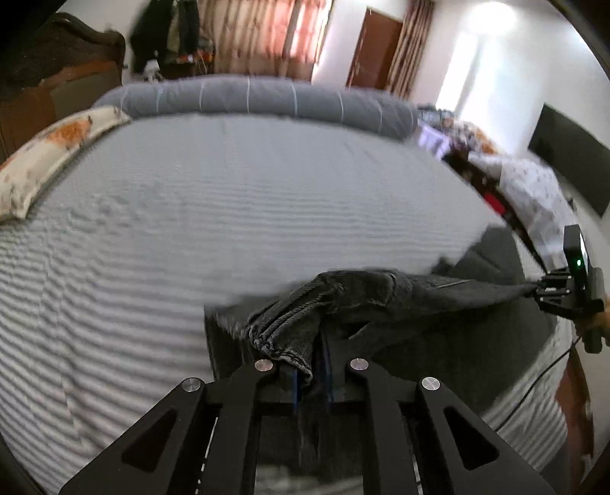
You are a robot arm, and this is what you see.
Q: Figure out whether the rolled grey duvet near (266, 95) or the spot at pixel (441, 97) is nearer the camera.
A: The rolled grey duvet near (266, 95) is nearer the lens.
Q: Determine the distance from the rolled grey duvet near (266, 95) to the striped bed sheet near (190, 228). I need it in cm. Round it.
A: About 78 centimeters apart.
Q: Give me the range from the camera to the spot at pixel (336, 85). I need it in cm. Round it.
A: Looks like 286 centimeters.
Q: what is distance of the spot at pixel (145, 273) to the camera
I need it in cm. Round it.
A: Around 23 centimeters.
Q: Less than 14 centimeters between the lens and the striped bed sheet near (190, 228)? Write 1 for yes and 0 for no.
A: 0
